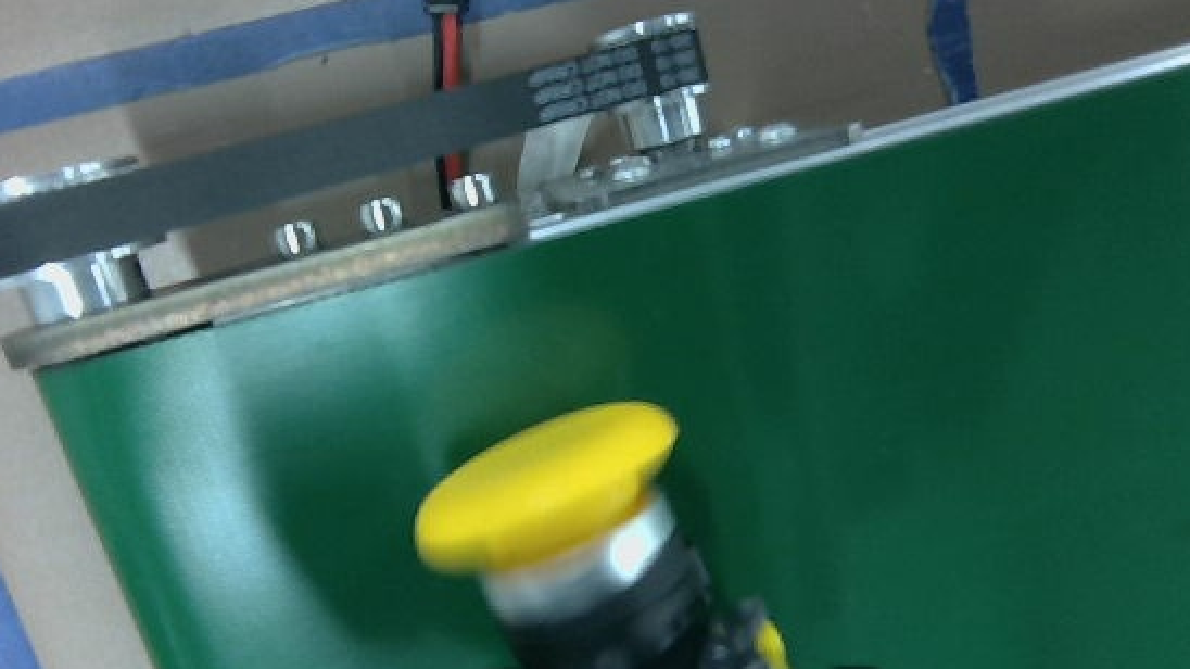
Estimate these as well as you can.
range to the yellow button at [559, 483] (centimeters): 14
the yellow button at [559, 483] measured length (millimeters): 42
